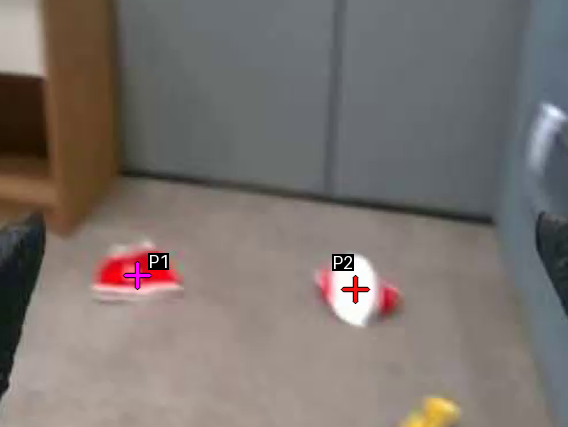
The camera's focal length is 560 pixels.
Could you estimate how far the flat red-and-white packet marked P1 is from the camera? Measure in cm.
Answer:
106.9 centimetres
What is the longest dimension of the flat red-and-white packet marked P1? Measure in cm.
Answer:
14.6 centimetres
